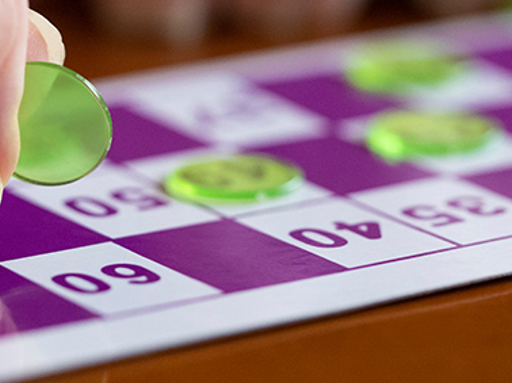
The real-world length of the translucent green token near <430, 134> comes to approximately 0.6 inches.
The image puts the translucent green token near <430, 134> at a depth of 9.9 inches.
